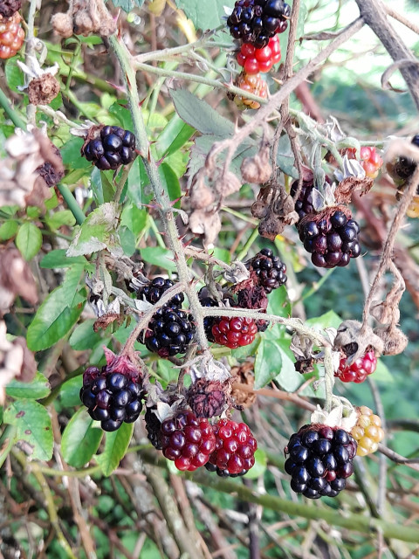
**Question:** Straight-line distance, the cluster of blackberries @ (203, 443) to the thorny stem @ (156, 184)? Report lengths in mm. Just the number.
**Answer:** 82

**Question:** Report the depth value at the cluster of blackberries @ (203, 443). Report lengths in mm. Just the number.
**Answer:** 243

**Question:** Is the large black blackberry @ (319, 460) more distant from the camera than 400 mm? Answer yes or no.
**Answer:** no

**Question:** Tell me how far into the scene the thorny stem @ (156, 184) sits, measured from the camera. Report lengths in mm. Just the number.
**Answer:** 240

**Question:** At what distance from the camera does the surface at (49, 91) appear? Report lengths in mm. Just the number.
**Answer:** 272

